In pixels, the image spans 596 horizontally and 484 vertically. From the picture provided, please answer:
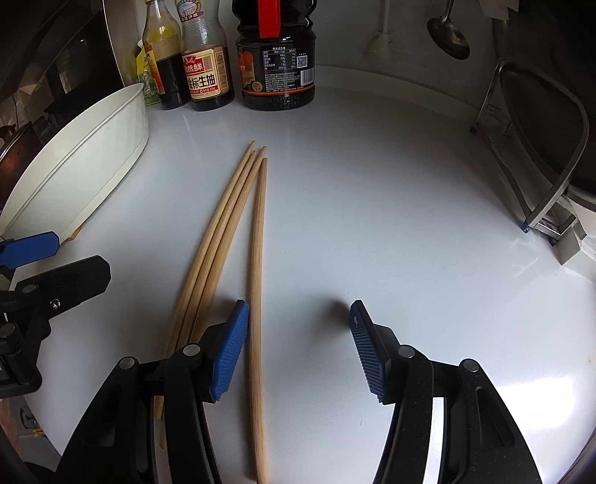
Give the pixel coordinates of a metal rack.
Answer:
[540,168]

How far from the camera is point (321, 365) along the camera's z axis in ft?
0.363

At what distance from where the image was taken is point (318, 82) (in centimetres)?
30.5

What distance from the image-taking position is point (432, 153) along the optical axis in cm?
21.0

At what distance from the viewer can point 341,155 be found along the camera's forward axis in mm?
198

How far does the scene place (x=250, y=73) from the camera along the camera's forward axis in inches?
8.24

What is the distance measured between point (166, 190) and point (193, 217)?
5.3cm

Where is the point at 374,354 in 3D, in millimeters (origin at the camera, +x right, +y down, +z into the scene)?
(29, 39, 79)

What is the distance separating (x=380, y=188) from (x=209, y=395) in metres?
0.182

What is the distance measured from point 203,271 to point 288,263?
0.175 feet

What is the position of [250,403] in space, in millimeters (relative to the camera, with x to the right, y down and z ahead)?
(-25, 78, 99)

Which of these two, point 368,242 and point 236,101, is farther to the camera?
point 236,101

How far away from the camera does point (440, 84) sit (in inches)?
9.58

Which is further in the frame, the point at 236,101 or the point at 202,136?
the point at 236,101

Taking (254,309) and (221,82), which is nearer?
(254,309)

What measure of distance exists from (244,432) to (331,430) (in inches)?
1.80

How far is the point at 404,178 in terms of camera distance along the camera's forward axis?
0.603ft

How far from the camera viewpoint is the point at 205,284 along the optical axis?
13.1 cm
